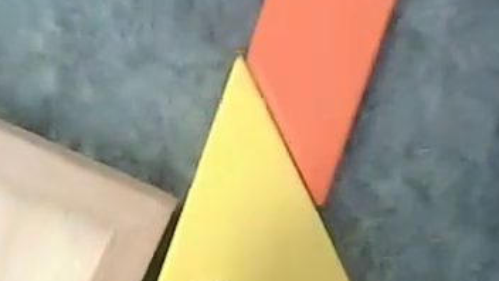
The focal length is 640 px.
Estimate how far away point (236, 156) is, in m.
0.139
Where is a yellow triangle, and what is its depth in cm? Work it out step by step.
Location: (253, 239)
Endpoints: (161, 275), (310, 202)
Size in the image = sqrt((310 - 161)^2 + (275 - 202)^2) = 166 px
Real size ≈ 3.7 cm
Depth = focal length * real size / size in the image = 640 * 3.7 / 166 = 14.3 cm
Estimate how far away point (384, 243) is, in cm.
15.3
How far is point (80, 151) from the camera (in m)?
0.144
